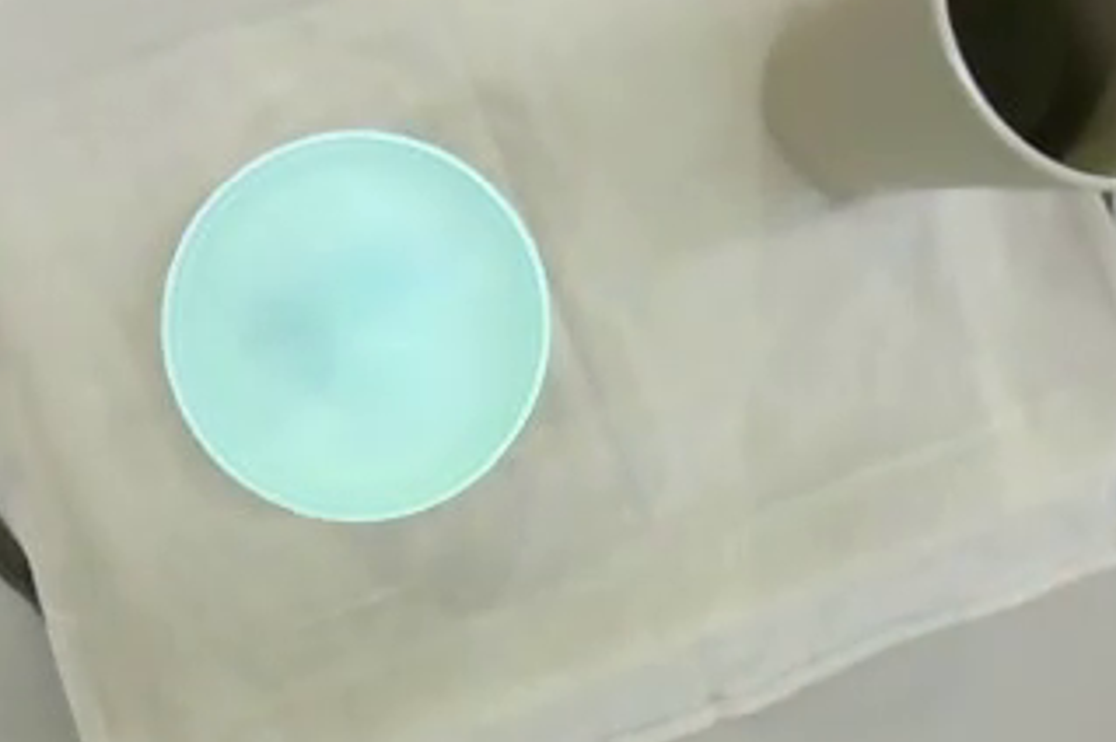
### Compared with panning right, does panning the camera left carry more or less chance of the mint green bowl @ (358, 288) blocking the middle of the view?
more

### Would cropping away the right half of this picture keep the mint green bowl @ (358, 288) in view?
yes

